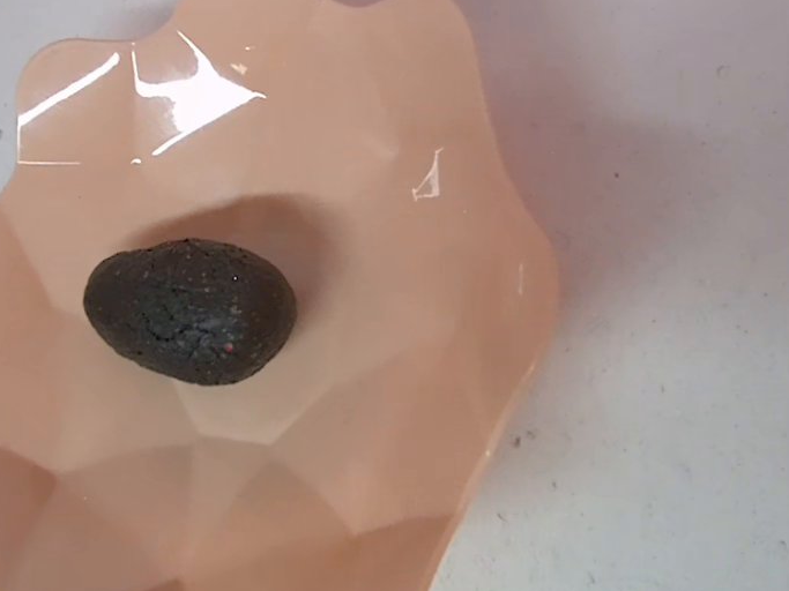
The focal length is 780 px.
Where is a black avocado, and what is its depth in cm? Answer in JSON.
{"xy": [188, 311], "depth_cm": 27.6}
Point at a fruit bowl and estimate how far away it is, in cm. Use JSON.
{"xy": [314, 116], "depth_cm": 31.5}
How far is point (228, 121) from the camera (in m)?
0.334
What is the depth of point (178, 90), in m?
0.334
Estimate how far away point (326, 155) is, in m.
0.316
